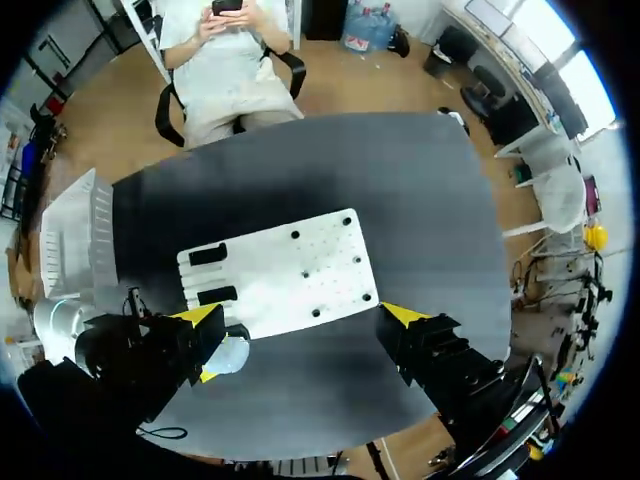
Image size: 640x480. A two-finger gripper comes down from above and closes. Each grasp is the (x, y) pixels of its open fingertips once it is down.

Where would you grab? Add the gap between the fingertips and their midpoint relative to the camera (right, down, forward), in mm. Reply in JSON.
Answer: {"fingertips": [[209, 242], [215, 269]], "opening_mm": 42, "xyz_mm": [-145, 34, 297]}

